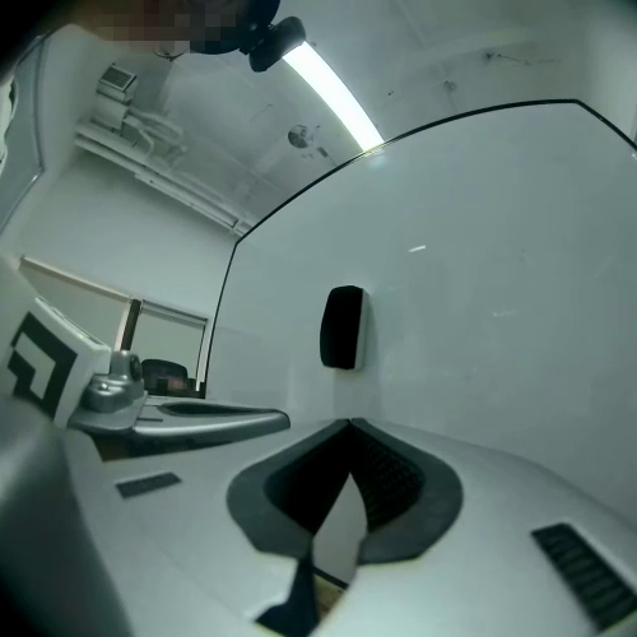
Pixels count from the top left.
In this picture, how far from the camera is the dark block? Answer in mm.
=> 246
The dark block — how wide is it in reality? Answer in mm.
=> 58
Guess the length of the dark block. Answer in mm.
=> 109
